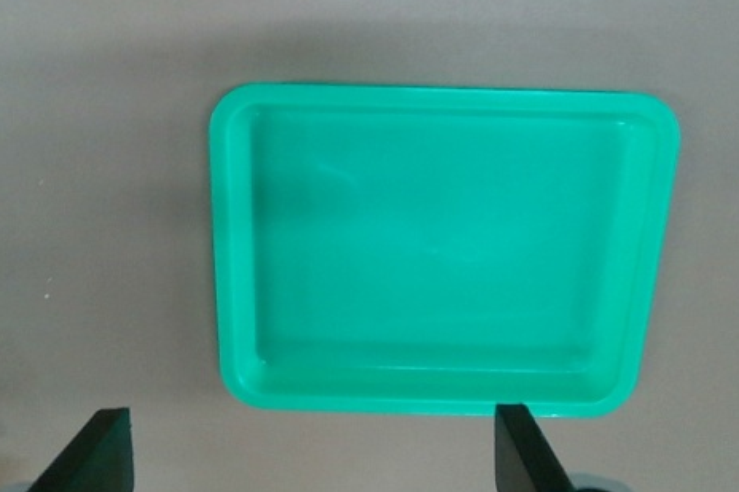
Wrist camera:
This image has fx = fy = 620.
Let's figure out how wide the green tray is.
The real width of the green tray is roughly 33 centimeters.
